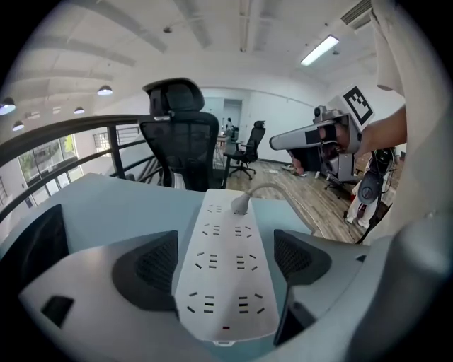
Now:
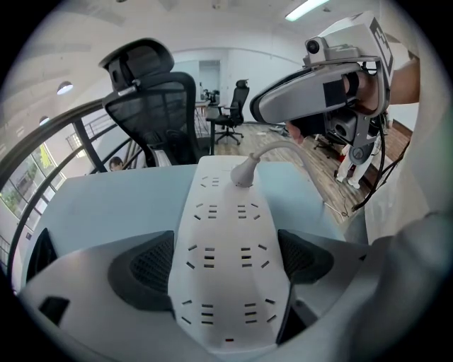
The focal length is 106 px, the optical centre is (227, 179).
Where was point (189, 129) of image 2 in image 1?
[208, 160]
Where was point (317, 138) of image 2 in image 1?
[328, 179]
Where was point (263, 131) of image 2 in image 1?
[275, 169]
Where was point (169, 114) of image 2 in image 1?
[191, 143]
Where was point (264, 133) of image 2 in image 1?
[276, 172]
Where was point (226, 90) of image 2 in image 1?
[245, 128]
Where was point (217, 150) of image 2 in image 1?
[229, 183]
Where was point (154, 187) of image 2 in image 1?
[173, 203]
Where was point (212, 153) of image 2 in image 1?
[224, 185]
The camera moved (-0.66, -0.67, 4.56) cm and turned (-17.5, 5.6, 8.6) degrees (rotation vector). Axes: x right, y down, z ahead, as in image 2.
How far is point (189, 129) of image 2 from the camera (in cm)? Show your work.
In image 1: (208, 160)
Lens distortion: small
Corrected for the turn = (208, 160) rotated by (17.5, -5.6, -8.6) degrees = (189, 127)
Disparity in y = 127 - 129 = -2 px, too small to triangulate
Depth ≈ 51.4 cm
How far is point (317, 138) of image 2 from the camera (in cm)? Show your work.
In image 1: (328, 179)
Lens distortion: too large to triangulate
Depth ≈ 254.7 cm
